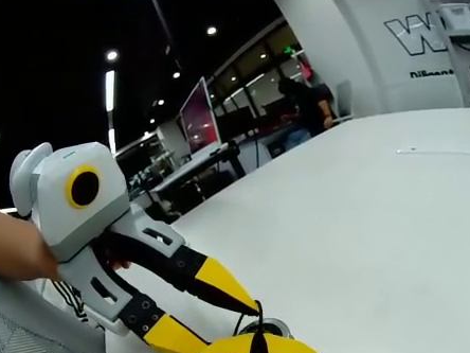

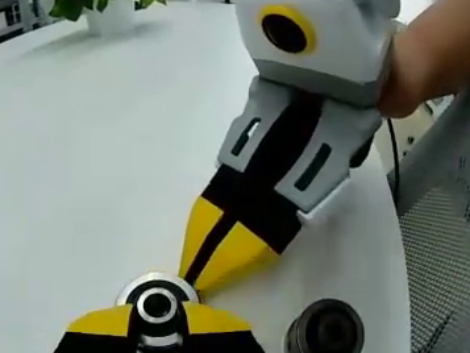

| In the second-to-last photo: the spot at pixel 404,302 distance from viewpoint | 102 millimetres. |
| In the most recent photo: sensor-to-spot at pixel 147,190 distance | 206 millimetres. |
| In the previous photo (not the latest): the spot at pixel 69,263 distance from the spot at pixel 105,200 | 54 millimetres. |
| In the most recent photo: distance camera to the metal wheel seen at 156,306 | 122 millimetres. |
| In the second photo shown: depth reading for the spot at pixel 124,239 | 169 millimetres. |
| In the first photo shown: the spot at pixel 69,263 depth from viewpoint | 120 millimetres. |
